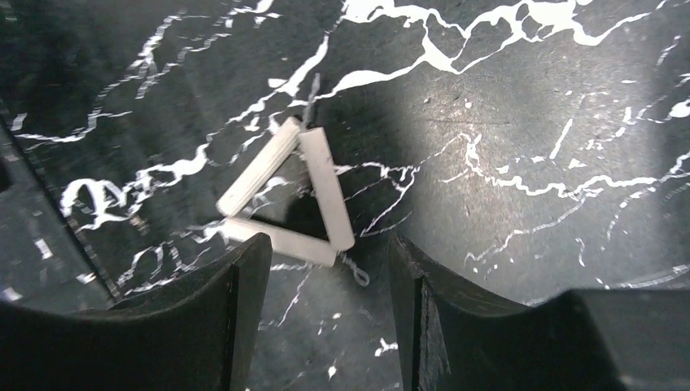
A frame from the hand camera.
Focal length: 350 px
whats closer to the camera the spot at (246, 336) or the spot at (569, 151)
The spot at (246, 336).
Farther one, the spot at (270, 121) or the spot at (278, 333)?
The spot at (278, 333).
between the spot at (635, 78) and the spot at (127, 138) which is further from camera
The spot at (127, 138).
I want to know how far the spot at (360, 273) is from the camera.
0.173 m.
